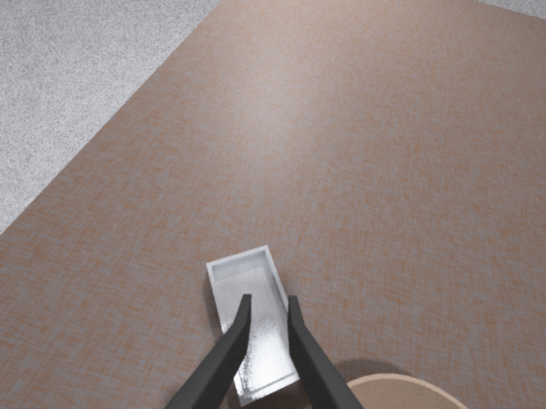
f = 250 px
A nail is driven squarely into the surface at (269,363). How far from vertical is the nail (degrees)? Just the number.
0
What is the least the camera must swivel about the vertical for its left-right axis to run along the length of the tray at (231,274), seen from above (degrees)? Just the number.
70
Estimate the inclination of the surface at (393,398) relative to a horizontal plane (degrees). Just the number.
55
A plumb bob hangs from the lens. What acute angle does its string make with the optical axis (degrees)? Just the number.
31
